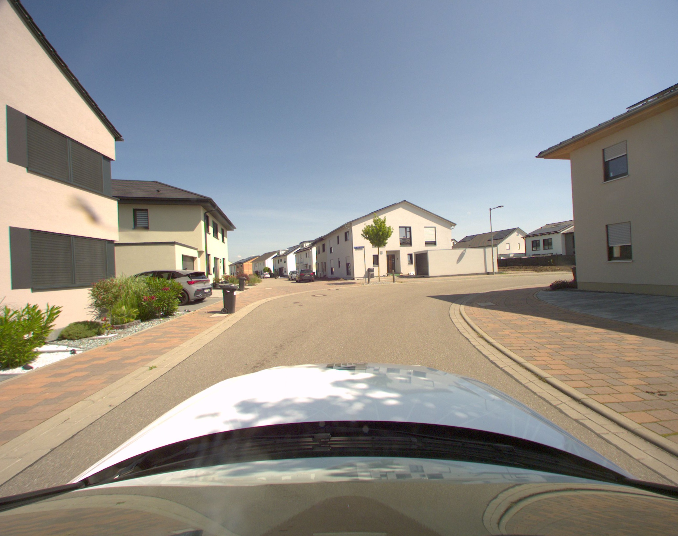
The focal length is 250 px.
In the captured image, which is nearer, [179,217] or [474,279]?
[179,217]

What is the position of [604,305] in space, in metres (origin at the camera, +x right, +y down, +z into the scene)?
(7.34, 1.08, 7.15)

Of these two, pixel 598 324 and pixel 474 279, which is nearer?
pixel 598 324

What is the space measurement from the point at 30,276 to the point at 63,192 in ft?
8.31

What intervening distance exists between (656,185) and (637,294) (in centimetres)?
339

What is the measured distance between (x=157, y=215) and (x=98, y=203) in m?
8.66

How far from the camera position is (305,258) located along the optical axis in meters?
56.5

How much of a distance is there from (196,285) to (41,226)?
15.9 ft

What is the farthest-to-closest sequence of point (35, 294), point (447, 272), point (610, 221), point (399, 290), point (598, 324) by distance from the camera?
1. point (447, 272)
2. point (399, 290)
3. point (610, 221)
4. point (35, 294)
5. point (598, 324)

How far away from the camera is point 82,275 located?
778cm

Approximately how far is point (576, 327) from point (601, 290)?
6260mm

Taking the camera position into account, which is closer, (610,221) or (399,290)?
(610,221)

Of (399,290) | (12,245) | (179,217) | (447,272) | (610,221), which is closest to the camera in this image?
(12,245)

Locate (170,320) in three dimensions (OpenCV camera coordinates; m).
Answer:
(-5.21, 1.59, 7.63)

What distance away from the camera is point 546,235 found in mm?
48179

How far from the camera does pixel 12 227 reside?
604cm

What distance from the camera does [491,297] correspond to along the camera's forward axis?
10800 mm

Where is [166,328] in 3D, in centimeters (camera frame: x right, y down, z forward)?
(-457, 159, 656)

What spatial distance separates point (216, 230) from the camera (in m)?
22.0

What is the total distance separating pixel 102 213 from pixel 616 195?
1767cm

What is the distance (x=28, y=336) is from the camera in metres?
4.13

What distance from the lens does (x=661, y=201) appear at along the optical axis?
7786mm

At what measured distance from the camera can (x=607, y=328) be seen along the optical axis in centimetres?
514
